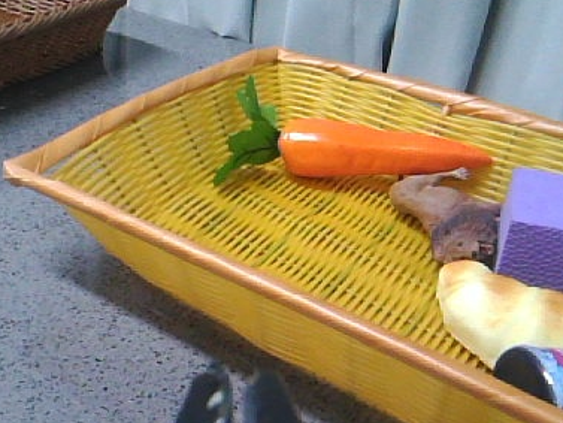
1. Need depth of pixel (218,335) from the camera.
~37.8 centimeters
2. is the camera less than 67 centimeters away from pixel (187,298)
Yes
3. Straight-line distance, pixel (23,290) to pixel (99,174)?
~7.9 centimeters
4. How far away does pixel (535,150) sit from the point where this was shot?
~49.8 centimeters
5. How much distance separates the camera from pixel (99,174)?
~41.9 centimeters
